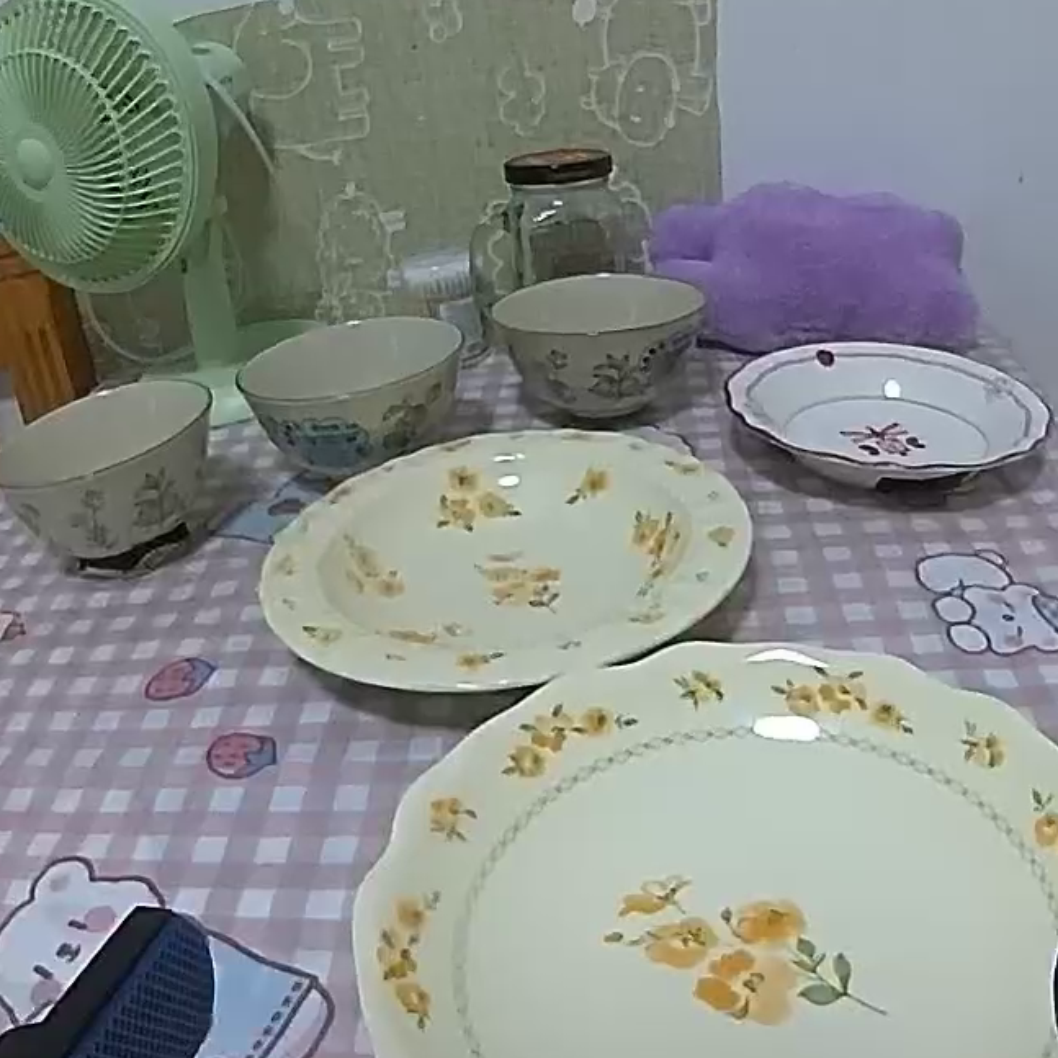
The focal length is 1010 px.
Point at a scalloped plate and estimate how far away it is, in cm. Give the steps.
Position in the image: (501, 561)
Endpoints: (267, 618), (743, 504)
Size in the image = √((743 − 267)² + (618 − 504)²) = 489 px
Actual size ≈ 20.3 cm
Distance from the camera = focal length × actual size / size in the image = 1010 × 20.3 / 489 = 41.9 cm
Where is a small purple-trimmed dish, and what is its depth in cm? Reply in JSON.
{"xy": [865, 412], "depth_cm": 57.2}
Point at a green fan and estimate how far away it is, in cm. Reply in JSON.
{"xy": [84, 103], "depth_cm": 46.3}
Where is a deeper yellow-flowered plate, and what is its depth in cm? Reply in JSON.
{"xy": [710, 944], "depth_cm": 27.8}
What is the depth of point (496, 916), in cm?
28.2
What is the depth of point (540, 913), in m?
0.29
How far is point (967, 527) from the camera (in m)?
0.47
